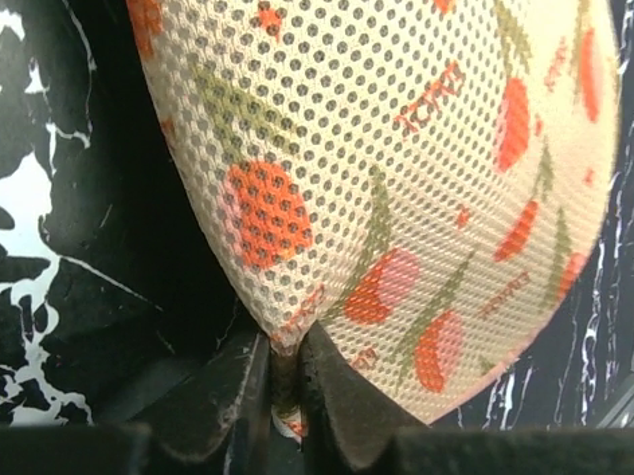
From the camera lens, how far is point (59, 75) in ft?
0.394

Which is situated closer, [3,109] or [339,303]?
[3,109]

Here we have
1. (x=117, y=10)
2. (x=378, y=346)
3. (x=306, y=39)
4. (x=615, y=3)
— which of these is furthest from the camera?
(x=615, y=3)

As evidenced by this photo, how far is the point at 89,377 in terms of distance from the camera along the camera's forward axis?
135 millimetres

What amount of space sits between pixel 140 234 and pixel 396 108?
67 millimetres

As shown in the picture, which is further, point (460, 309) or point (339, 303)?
point (460, 309)

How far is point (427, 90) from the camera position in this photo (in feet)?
0.420

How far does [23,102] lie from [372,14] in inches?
2.82

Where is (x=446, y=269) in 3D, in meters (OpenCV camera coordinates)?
(0.036, 0.009, 0.162)

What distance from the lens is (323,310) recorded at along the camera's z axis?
0.431ft

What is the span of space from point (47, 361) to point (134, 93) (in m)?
0.064

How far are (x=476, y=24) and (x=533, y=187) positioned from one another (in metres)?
0.059

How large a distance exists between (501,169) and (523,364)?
0.682 ft

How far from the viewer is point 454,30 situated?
0.130 m

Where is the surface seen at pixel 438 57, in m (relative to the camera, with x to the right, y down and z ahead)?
(0.026, -0.039, 0.128)

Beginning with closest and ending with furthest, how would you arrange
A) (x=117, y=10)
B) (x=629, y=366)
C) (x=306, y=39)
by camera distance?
(x=306, y=39), (x=117, y=10), (x=629, y=366)

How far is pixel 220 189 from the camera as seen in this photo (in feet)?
0.361

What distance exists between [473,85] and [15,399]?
0.126 meters

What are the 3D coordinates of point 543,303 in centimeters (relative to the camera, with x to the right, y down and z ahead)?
(8.0, 2.4, 20.9)

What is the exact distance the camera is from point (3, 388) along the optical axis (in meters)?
0.121

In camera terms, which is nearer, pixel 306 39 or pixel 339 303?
pixel 306 39

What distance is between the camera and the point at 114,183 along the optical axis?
0.133 m

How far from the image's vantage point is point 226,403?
0.086 metres
